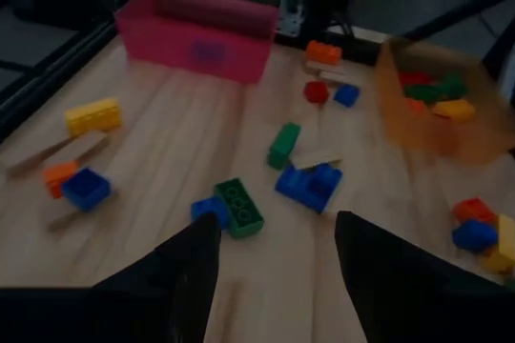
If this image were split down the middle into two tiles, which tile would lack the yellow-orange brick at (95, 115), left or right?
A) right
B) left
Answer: A)
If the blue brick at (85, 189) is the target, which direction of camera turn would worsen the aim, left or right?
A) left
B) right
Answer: B)
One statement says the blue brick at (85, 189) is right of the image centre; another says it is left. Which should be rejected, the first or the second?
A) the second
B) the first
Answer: B)
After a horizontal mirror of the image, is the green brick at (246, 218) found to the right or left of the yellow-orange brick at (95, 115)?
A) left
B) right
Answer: A)
